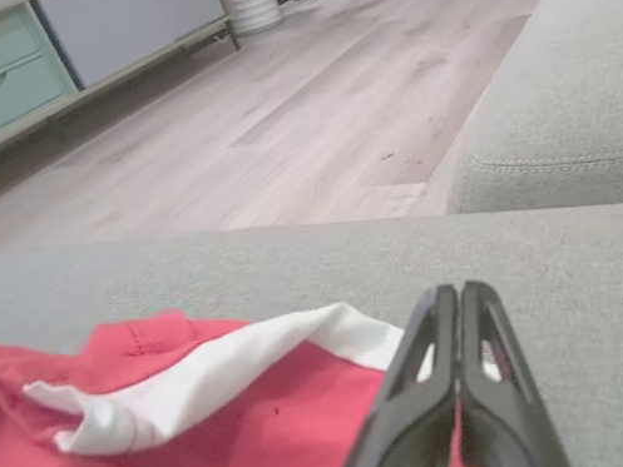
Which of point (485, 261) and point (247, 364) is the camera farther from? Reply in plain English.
Point (485, 261) is the farther one.

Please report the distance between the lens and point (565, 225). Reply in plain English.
The camera is 12.0 inches from point (565, 225).

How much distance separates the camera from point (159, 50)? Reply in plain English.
Its depth is about 105.6 inches.

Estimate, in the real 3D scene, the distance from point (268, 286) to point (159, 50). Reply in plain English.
That's roughly 99.0 inches.

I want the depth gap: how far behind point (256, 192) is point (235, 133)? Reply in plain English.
Approximately 18.2 inches.

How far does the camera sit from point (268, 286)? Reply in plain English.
I'd estimate 13.8 inches.

